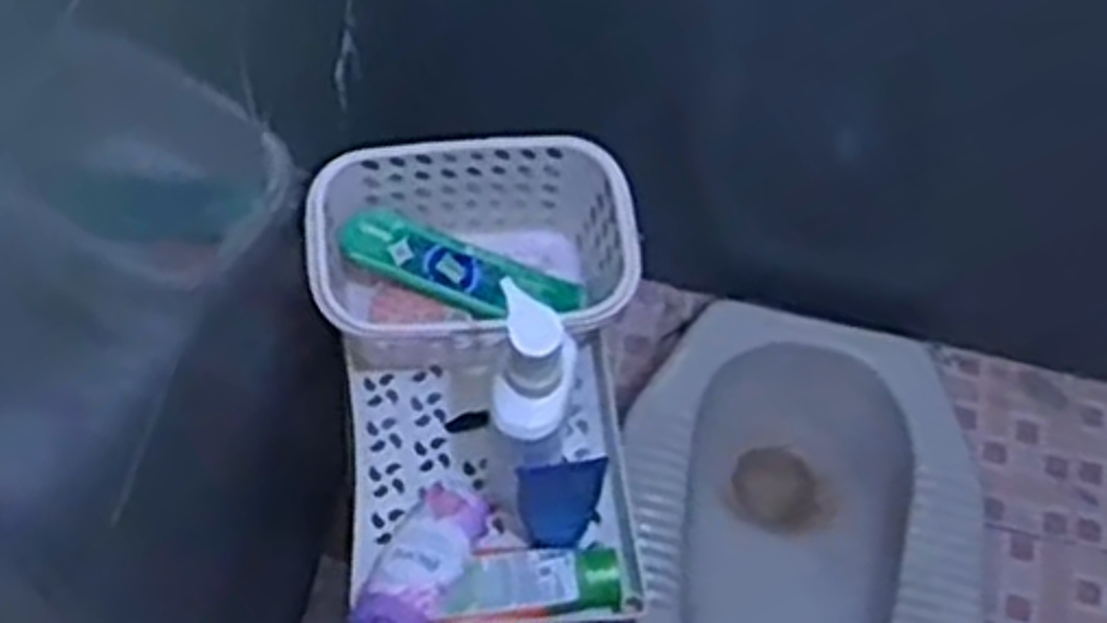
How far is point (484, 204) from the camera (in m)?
1.01
